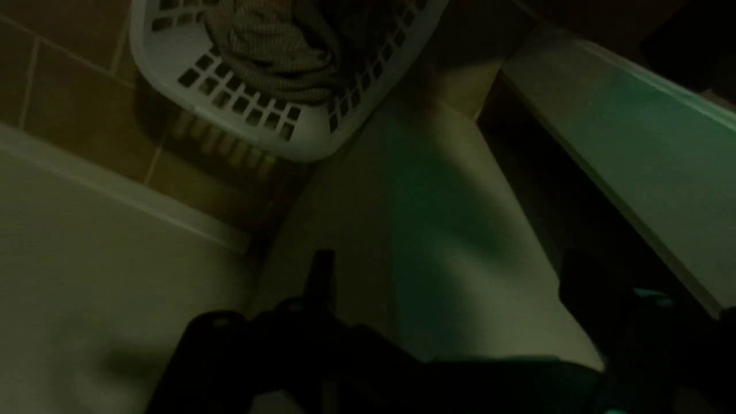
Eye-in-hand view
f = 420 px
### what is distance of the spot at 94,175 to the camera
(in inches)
44.8 inches

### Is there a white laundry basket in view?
yes

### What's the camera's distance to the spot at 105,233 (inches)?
41.5 inches

